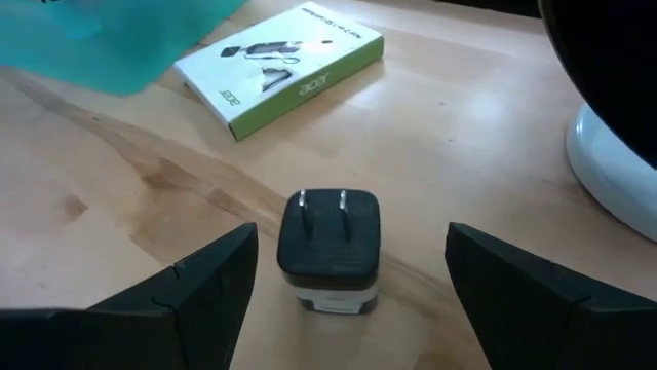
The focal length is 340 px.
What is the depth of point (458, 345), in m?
0.112
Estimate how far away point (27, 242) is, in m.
0.161
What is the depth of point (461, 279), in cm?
9.6
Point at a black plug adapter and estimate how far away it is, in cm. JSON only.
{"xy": [329, 247], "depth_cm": 10.1}
